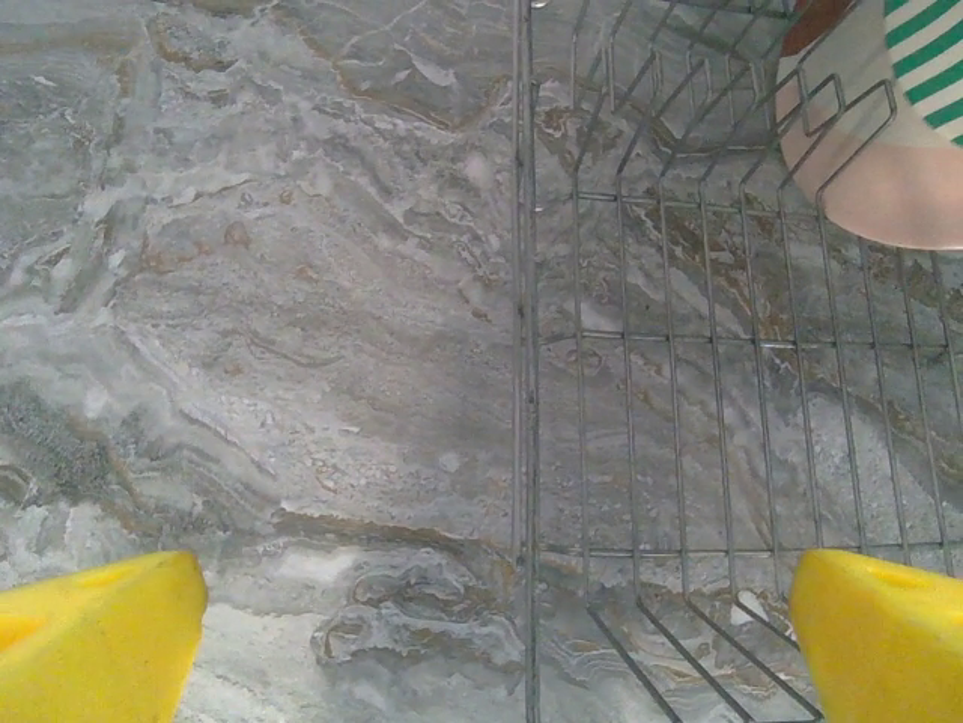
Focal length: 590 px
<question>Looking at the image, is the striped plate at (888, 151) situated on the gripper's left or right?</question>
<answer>Right!</answer>
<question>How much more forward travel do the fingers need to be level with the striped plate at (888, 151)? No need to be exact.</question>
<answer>Roughly 10 inches ahead of the tips.</answer>
